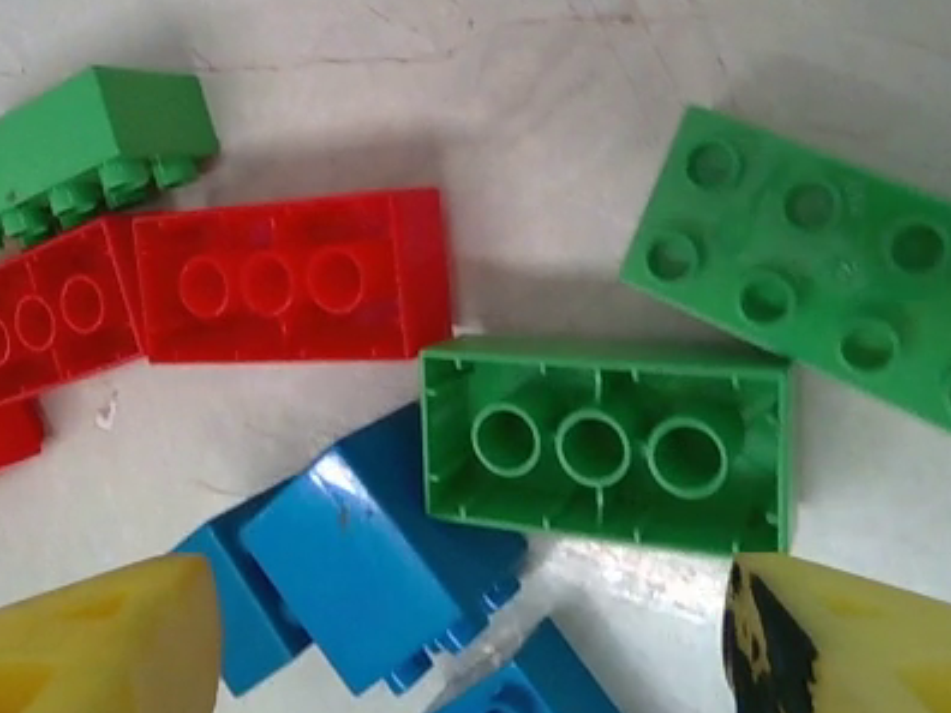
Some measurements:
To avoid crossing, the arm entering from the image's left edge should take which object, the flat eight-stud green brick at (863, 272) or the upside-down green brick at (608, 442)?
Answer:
The upside-down green brick.
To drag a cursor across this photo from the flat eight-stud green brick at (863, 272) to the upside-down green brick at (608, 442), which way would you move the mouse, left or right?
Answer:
Left.
